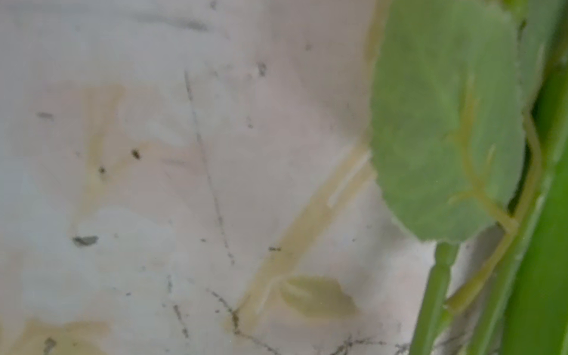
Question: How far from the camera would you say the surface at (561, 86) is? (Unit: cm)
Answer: 7.5

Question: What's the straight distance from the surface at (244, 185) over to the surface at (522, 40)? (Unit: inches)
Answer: 2.6

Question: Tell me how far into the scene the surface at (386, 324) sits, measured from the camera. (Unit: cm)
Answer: 10.2

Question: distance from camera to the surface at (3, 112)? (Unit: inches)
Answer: 3.8

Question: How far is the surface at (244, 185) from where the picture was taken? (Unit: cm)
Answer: 9.6

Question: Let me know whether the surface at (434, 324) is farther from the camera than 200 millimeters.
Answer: no

